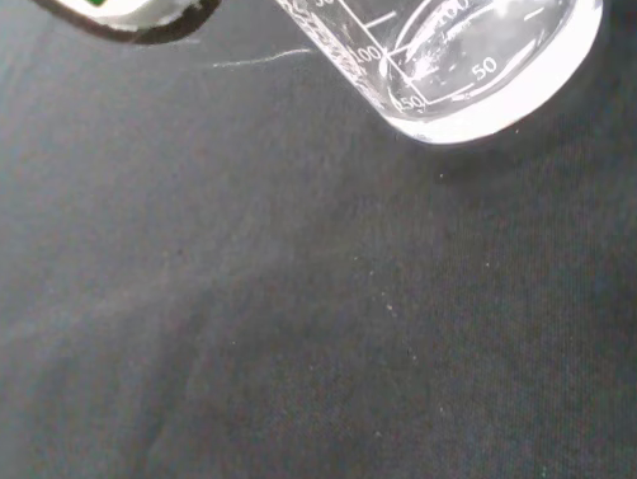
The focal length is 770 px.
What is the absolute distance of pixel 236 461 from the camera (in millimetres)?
191

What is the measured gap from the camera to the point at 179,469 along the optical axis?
0.665ft

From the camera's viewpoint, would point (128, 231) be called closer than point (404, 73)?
No

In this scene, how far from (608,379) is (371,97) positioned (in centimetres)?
9.2

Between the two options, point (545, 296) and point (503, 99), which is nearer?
point (545, 296)

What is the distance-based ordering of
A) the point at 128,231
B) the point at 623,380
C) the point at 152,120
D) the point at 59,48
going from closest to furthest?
1. the point at 623,380
2. the point at 128,231
3. the point at 152,120
4. the point at 59,48

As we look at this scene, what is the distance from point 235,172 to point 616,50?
12.7 centimetres

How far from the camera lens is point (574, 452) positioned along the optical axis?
0.14 m

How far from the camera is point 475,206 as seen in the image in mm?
183

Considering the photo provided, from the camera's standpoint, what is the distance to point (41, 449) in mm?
249

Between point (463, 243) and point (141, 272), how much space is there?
12.7 cm

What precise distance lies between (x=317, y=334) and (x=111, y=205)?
0.459 ft

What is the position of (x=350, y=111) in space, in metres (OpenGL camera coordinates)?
(0.010, 0.039, -0.235)

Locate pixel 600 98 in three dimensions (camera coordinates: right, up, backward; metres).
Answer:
(0.065, 0.032, -0.176)

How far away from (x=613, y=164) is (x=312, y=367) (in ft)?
0.28

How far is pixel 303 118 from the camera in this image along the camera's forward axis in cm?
25.0

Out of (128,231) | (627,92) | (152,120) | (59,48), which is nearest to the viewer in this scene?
(627,92)

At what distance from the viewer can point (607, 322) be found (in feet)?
0.48

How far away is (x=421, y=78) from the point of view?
0.603 feet

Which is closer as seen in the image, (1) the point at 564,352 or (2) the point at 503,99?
(1) the point at 564,352

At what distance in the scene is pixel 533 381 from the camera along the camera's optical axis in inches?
5.91

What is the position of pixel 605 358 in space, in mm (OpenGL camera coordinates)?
(54, -22, -143)

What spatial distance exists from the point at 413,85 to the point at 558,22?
0.04 meters
